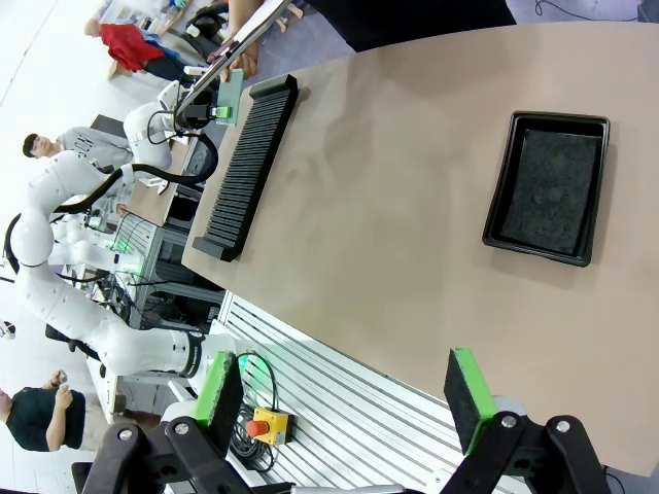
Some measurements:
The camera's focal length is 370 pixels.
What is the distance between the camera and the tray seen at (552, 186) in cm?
approx. 39.6 cm
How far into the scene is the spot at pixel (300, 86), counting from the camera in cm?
approx. 86.8 cm
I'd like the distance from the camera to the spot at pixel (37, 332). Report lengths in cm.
approx. 335.1 cm
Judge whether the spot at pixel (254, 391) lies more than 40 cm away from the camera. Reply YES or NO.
YES
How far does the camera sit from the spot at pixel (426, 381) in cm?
approx. 46.0 cm
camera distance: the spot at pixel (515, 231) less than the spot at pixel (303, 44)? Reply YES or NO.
YES
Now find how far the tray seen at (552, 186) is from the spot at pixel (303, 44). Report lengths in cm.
approx. 293.9 cm
